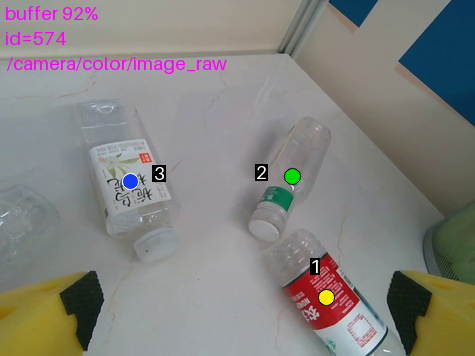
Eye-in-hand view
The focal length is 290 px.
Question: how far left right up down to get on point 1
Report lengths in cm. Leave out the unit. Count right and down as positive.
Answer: 8.3, 15.4

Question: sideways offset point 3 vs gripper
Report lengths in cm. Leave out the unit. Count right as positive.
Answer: -10.8

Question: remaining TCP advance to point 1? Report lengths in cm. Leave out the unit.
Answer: 13.4

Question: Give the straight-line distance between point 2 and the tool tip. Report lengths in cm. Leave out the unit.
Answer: 28.2

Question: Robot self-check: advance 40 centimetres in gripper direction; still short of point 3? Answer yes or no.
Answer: No.

